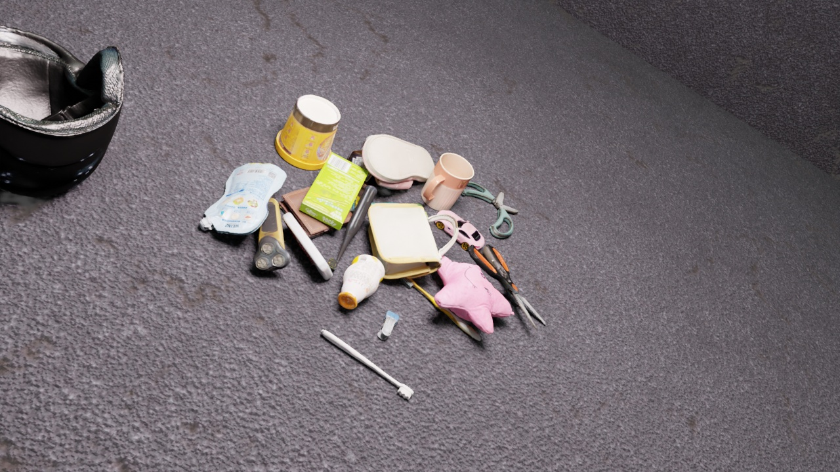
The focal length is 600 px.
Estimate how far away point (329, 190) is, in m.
1.147
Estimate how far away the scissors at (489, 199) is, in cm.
141.6
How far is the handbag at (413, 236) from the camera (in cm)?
116.4
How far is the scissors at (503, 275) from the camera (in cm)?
122.7
